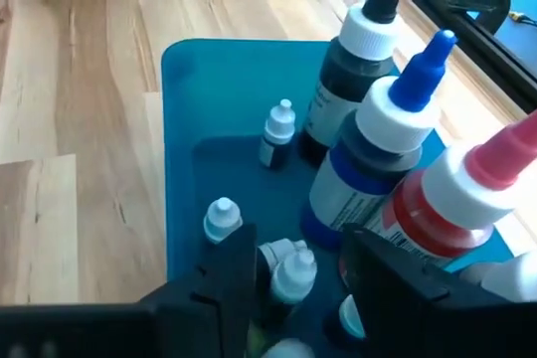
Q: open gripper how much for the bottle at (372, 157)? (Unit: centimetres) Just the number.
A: 3.2
